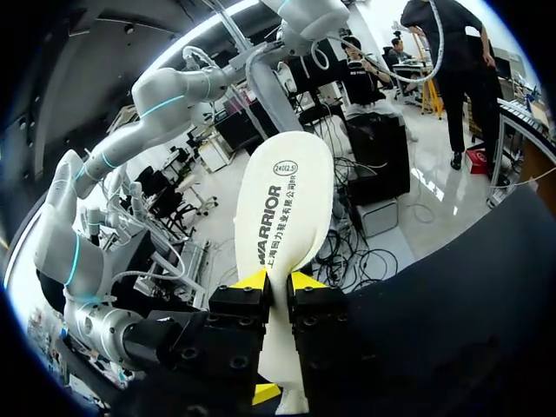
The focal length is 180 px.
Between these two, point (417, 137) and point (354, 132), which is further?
point (417, 137)

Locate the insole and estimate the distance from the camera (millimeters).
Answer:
(283, 209), 126 millimeters

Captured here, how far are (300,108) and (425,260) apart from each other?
3.995ft

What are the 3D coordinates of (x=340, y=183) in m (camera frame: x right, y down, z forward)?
(0.386, -0.131, 1.129)

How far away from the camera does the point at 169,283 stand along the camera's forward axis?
4.927 feet

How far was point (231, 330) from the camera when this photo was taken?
65mm

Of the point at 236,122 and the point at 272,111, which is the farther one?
the point at 236,122

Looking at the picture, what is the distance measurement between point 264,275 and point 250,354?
5.9cm

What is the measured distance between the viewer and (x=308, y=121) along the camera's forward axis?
1148 mm

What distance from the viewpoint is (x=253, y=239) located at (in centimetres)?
12.7

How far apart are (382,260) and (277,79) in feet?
3.52

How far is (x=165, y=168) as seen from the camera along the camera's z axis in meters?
4.60

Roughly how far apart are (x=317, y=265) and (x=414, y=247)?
2.057ft

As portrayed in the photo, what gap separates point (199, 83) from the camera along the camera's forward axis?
434mm

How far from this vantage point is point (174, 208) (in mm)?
2240

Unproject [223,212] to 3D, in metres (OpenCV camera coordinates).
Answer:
(-0.730, 0.108, 2.320)

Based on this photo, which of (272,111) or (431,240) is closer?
(272,111)

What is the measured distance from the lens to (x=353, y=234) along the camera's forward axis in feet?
3.47
